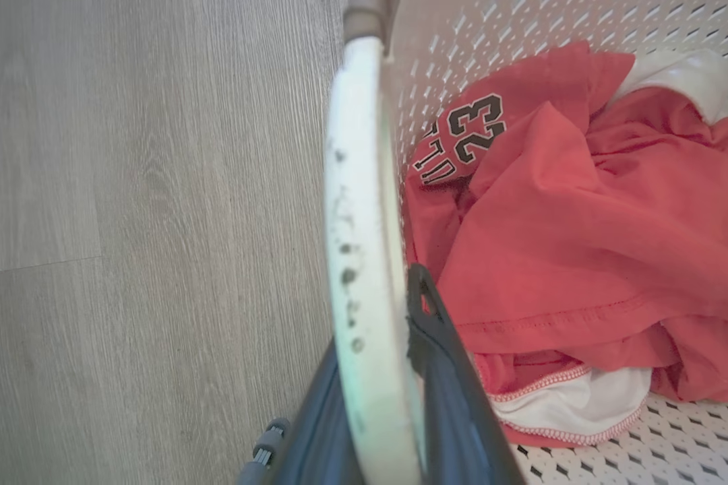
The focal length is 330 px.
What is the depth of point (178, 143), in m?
0.36
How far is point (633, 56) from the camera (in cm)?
17.3
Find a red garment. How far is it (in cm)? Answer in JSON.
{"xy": [633, 217], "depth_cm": 12.7}
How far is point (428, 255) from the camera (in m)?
0.18
